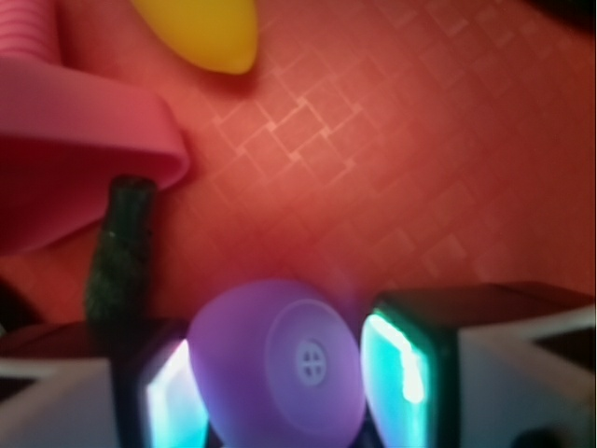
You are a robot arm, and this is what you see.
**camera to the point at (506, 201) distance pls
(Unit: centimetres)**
Roughly 6.5 cm.

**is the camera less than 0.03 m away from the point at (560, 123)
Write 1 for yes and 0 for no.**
0

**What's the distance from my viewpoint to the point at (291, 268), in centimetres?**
Roughly 6.5 cm.

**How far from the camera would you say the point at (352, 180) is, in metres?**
Roughly 0.064 m.

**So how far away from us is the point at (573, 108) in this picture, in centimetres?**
Roughly 6.4 cm.

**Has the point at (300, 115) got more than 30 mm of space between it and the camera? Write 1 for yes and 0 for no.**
1

